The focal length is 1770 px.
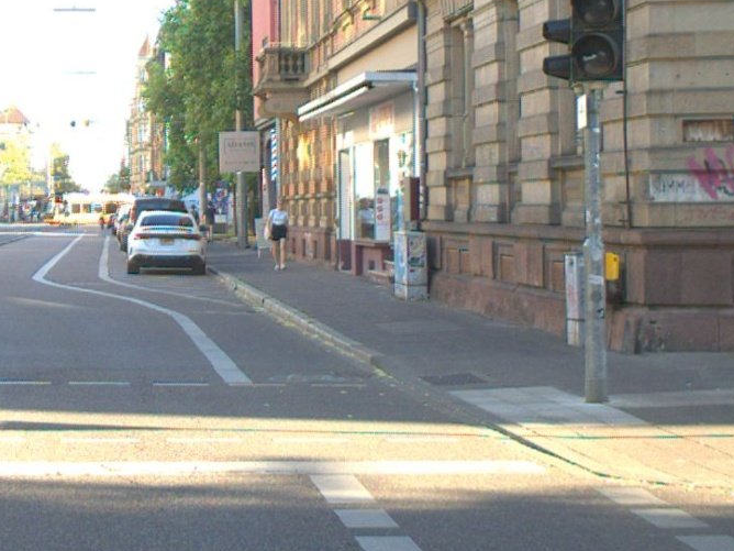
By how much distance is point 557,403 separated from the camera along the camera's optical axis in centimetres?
1371

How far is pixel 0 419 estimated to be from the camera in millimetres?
12376

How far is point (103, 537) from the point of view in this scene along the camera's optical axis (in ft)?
26.2

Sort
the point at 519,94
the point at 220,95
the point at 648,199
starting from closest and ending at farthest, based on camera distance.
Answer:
the point at 648,199 → the point at 519,94 → the point at 220,95

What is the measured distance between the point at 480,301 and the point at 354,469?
48.1 ft

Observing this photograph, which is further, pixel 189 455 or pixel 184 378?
pixel 184 378

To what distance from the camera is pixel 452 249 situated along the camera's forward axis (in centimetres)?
2750

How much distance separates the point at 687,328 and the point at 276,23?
120ft

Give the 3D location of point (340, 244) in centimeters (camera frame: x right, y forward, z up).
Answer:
(-61, 3997, 65)

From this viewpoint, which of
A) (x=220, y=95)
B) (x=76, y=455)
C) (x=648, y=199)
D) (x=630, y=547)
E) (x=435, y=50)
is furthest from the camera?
(x=220, y=95)

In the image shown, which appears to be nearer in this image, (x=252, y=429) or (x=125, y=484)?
(x=125, y=484)

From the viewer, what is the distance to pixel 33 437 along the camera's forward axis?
11310 millimetres

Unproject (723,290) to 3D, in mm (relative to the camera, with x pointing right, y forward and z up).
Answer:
(3371, 17491, -124)

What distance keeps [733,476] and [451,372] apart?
6.71 meters

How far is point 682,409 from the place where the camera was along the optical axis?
13.2m

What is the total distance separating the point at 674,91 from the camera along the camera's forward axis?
57.5ft

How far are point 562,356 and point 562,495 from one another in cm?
792

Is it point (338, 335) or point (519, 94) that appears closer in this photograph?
point (338, 335)

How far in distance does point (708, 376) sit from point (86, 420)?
551 cm

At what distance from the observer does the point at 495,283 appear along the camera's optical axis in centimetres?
2395

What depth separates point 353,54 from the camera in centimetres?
3639

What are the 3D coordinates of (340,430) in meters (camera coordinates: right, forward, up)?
(-0.18, 11.96, -0.98)

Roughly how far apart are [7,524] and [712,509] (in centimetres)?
343
